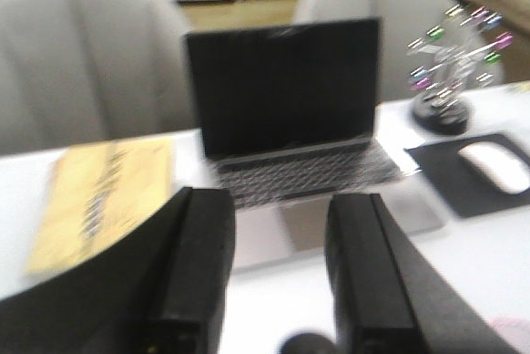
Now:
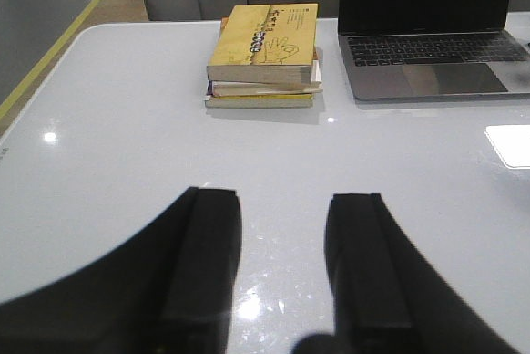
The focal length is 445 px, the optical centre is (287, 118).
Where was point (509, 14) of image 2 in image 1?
[379, 108]
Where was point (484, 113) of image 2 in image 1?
hidden
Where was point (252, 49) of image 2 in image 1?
[83, 236]
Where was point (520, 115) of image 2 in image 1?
hidden
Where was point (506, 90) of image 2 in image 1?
hidden
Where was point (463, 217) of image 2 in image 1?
out of view
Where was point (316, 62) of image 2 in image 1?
hidden
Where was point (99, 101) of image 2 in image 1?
out of view
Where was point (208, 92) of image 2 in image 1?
hidden
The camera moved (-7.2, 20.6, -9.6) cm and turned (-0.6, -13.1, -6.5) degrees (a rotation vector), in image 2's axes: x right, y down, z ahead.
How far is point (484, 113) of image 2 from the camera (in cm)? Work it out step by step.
Match in image 1: hidden, so can't triangulate
Depth by eye ≈ 61.9 cm
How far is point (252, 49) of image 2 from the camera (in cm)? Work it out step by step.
Match in image 1: (83, 236)
Lens distortion: small
With the camera's turn undone = (83, 236) rotated by (0.6, 13.1, 6.5) degrees = (186, 206)
Disparity in y = 206 − 49 = 157 px
Pixels from centre = 206 − 118 = 88 px
Depth = (focal length × move down − pixels from centre × move ahead) ÷ disparity = (445 × 20.6 − 88 × (-9.6)) ÷ 157 = (9167 − (-844.8)) ÷ 157 = 10011.8 ÷ 157 = 63.8 cm
